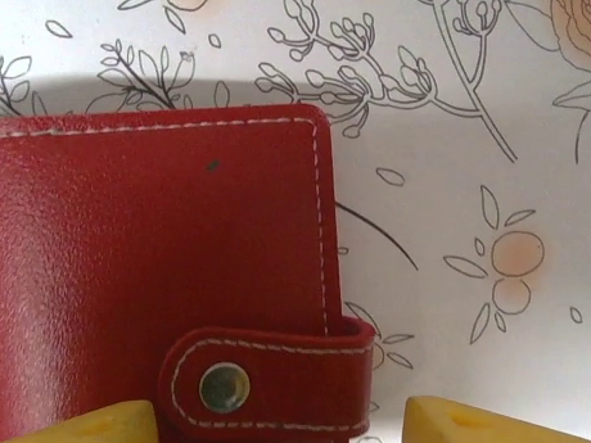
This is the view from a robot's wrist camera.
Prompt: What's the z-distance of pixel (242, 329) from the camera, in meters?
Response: 0.094m

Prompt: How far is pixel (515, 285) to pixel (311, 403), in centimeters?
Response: 5.7cm

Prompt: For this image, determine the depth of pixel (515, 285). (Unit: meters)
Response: 0.119m

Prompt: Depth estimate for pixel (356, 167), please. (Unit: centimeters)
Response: 11.2cm

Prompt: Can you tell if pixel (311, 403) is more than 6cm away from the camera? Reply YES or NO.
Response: YES

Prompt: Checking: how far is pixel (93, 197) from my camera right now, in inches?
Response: 3.6in

